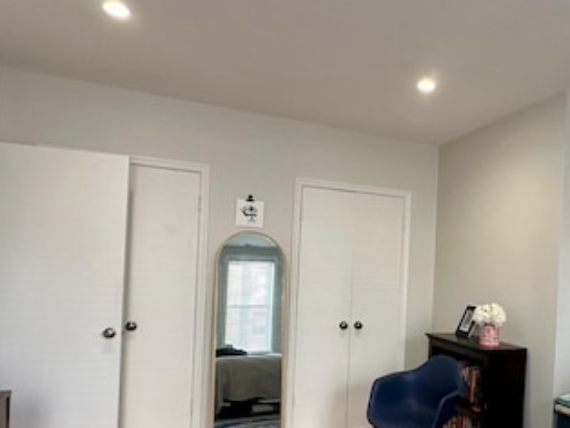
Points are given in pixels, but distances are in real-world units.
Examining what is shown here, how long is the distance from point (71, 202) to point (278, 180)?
1357mm

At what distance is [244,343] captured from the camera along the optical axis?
3565 mm

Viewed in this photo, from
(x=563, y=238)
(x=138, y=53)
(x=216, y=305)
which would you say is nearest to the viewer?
(x=563, y=238)

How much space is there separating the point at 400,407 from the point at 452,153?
7.13 ft

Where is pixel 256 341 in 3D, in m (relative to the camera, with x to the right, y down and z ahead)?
(-0.18, 1.00, 3.58)

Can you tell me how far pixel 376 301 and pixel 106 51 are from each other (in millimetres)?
2492

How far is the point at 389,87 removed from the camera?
2971 mm

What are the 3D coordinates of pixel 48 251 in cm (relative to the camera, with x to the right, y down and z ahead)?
(-135, 27, 320)

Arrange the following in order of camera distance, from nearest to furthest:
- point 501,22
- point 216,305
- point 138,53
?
point 501,22 → point 138,53 → point 216,305

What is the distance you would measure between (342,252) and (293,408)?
4.34 feet

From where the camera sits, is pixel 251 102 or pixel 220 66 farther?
pixel 251 102

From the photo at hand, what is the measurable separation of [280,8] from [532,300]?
85.2 inches

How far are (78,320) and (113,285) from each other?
28 cm

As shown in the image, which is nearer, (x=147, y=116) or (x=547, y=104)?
(x=547, y=104)

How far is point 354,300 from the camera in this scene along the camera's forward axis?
12.4 ft

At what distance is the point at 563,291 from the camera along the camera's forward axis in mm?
2433

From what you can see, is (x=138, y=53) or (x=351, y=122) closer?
(x=138, y=53)

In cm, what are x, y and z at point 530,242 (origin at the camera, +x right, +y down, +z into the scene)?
(161, 17, 272)

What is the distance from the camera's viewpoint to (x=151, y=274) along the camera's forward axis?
3530 mm

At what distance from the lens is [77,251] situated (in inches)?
127

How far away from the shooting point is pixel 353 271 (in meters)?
3.81

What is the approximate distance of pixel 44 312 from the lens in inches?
125

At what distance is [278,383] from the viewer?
11.7 feet
